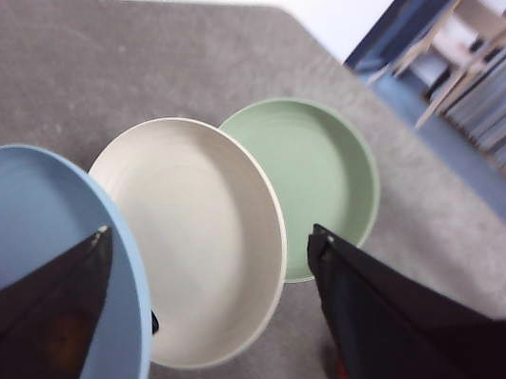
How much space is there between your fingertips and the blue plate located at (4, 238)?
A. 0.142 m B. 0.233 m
B. 0.233 m
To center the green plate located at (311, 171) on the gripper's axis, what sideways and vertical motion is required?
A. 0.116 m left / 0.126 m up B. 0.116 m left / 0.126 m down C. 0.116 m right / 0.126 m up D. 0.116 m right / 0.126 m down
D. 0.116 m right / 0.126 m down
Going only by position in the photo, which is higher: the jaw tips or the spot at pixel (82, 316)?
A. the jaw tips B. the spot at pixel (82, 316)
A. the jaw tips
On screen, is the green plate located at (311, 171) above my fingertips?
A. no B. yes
B. yes
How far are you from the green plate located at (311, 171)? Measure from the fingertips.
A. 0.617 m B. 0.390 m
B. 0.390 m
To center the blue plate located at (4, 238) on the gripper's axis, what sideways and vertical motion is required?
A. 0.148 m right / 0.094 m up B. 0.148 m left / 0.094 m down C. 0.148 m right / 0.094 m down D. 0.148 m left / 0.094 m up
B. 0.148 m left / 0.094 m down
